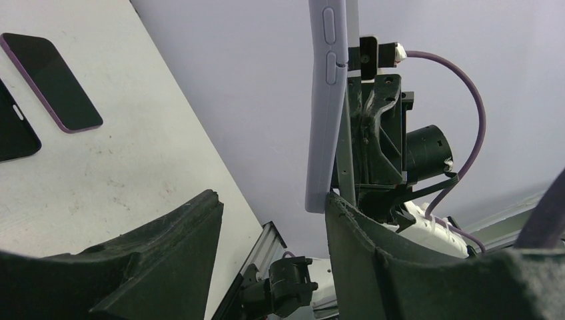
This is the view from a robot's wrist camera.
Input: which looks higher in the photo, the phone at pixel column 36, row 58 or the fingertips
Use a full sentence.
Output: In the photo, the phone at pixel column 36, row 58 appears higher than the fingertips.
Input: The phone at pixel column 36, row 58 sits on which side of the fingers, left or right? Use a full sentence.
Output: In this image, the phone at pixel column 36, row 58 sits on the gripper's left.
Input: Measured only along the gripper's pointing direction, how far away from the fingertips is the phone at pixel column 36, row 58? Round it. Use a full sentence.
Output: Ignoring sideways offset, the phone at pixel column 36, row 58 is ahead of the fingertips along the approach axis by 28 cm.
